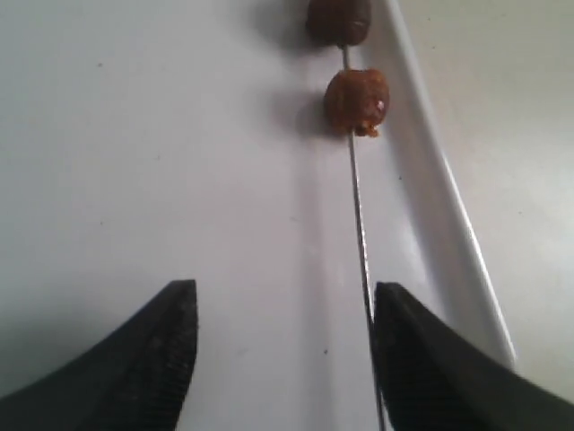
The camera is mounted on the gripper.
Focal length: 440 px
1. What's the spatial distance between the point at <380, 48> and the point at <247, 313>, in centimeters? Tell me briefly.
The straight-line distance between the point at <380, 48> and the point at <247, 313> is 12.8cm.
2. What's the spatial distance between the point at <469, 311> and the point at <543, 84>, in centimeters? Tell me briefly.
The straight-line distance between the point at <469, 311> and the point at <543, 84> is 13.7cm.
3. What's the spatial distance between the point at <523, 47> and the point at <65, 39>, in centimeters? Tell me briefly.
The straight-line distance between the point at <523, 47> and the point at <65, 39> is 22.3cm.
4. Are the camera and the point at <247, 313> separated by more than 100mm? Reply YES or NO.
YES
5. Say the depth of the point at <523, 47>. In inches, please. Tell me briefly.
The estimated depth of the point at <523, 47> from the camera is 9.5in.
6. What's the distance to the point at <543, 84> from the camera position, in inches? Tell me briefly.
Along the camera's viewing axis, the point at <543, 84> is 9.5in out.
